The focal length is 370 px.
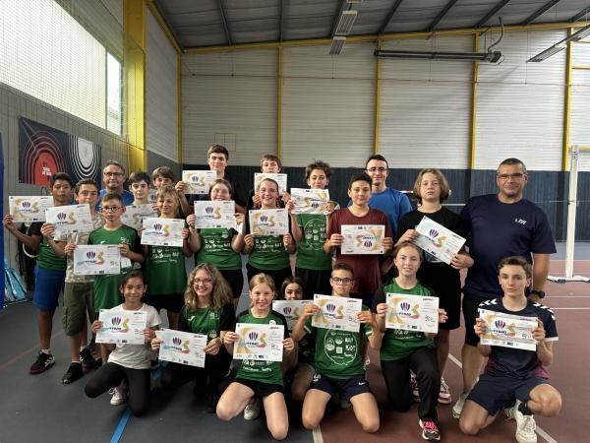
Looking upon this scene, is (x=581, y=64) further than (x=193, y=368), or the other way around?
(x=581, y=64)

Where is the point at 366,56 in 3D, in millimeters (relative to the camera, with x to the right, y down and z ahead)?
(2752, -6358, 14141)

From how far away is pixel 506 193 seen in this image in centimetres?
310

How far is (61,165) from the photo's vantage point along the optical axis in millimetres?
7043

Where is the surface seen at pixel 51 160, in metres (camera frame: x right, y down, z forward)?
(-4.52, -1.12, 6.81)

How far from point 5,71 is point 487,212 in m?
7.07

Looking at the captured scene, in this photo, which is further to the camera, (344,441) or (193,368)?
(193,368)

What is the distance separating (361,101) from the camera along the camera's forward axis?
14.2 metres

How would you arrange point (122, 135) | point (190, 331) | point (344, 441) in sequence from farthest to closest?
point (122, 135) > point (190, 331) > point (344, 441)

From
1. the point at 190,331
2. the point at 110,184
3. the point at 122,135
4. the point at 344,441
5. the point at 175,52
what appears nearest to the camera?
the point at 344,441

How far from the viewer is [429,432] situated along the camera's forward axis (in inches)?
107

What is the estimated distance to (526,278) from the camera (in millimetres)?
2805

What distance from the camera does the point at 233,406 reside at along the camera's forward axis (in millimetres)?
2820

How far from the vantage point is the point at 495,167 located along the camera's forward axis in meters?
14.5

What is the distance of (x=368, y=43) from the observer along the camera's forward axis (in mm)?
14102

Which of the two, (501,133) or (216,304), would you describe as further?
(501,133)

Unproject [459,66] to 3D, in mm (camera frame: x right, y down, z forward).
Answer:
(6439, -6054, 14320)

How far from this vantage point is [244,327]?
2934 millimetres

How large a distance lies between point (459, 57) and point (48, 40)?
1310cm

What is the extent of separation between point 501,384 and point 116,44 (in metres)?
10.6

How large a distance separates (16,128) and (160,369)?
4.80m

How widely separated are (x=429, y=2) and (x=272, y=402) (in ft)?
43.8

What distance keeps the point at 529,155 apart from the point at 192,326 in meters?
15.7
